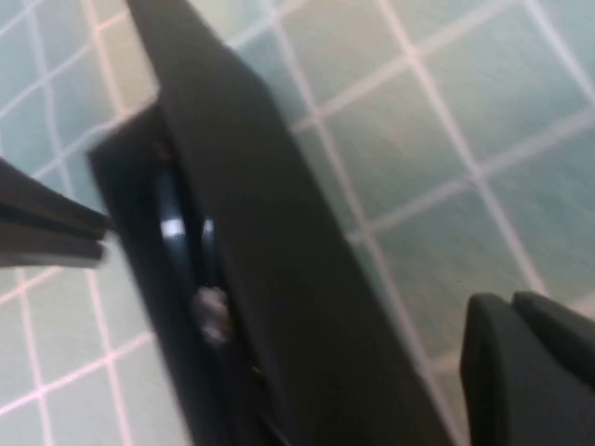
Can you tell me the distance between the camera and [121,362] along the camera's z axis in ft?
0.843

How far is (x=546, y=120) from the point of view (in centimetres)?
21.7

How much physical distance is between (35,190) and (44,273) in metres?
0.101

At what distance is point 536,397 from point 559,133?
17.0 centimetres

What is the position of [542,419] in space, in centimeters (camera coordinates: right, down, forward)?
(2.7, 2.0, 6.2)

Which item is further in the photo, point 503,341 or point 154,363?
point 154,363

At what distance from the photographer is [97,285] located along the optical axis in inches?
10.59

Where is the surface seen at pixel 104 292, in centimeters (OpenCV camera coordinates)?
(-9.0, 2.7, 26.6)

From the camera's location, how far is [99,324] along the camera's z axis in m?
0.264

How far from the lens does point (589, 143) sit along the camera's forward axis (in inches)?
8.17

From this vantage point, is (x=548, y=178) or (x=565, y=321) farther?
(x=548, y=178)

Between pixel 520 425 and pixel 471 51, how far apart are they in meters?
0.203

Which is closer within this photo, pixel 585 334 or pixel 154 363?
pixel 585 334

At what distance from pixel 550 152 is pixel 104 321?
0.667ft

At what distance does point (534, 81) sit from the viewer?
0.223 meters

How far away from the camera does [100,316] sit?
10.42 inches

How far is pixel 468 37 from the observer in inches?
9.40

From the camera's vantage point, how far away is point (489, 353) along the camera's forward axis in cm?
9.9

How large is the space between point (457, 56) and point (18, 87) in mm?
248

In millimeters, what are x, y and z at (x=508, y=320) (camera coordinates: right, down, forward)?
(37, 15, 99)
